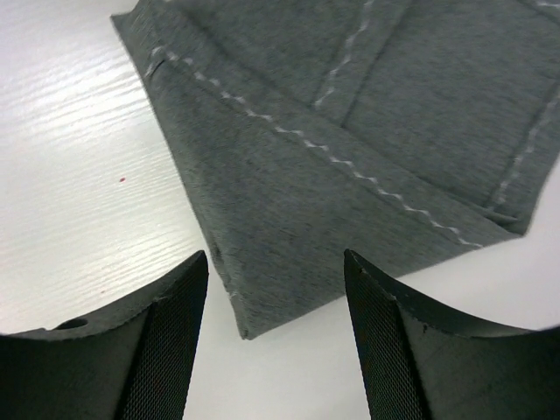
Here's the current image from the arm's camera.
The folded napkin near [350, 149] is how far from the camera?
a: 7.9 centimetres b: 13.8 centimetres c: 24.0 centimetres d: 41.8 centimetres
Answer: c: 24.0 centimetres
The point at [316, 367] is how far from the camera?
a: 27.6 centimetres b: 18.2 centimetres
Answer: a: 27.6 centimetres
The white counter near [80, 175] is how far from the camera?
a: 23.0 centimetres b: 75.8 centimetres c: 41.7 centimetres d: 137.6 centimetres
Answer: a: 23.0 centimetres
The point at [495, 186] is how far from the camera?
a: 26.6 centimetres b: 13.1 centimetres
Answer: a: 26.6 centimetres
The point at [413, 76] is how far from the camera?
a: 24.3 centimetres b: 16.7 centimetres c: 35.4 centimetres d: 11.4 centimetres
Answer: a: 24.3 centimetres
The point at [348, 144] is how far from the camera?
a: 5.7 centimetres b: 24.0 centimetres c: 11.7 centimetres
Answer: b: 24.0 centimetres
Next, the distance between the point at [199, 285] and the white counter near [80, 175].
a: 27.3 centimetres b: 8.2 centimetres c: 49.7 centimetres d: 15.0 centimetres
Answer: d: 15.0 centimetres
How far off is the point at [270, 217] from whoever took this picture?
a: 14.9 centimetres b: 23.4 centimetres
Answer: b: 23.4 centimetres
